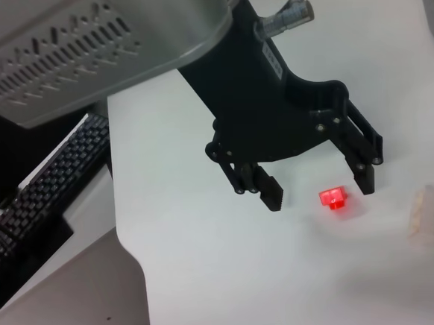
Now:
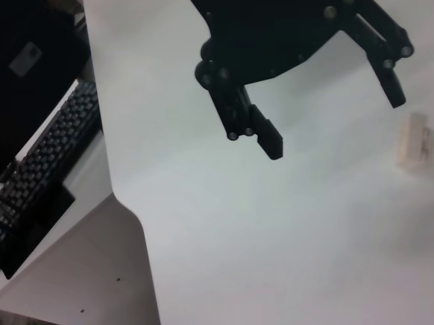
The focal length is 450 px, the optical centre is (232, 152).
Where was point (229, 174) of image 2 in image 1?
[237, 228]
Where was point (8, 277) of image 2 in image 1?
out of view
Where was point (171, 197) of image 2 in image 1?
[176, 247]
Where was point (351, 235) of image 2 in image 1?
[360, 306]
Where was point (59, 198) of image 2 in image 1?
[57, 230]
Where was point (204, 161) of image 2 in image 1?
[212, 212]
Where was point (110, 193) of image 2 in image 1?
[110, 229]
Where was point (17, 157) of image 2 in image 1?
[20, 185]
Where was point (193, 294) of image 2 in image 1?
out of view
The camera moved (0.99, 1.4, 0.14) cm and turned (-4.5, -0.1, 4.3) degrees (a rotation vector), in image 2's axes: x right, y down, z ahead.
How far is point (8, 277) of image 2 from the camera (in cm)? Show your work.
Match in image 1: out of view, so can't triangulate
Estimated depth ≈ 74.2 cm
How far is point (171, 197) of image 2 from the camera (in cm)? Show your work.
Match in image 1: (176, 247)
Lens distortion: small
Corrected for the turn = (176, 247) rotated by (4.5, 0.1, -4.3) degrees = (183, 214)
Parallax in y = 214 - 197 = 17 px
Pixels from centre = 214 - 152 = 62 px
Depth = (focal length · move down - pixels from centre · move ahead) / parallax = (450 · 1.4 - 62 · 0.14) / 17 = (630 - 8.68) / 17 = 621.32 / 17 = 36.5 cm
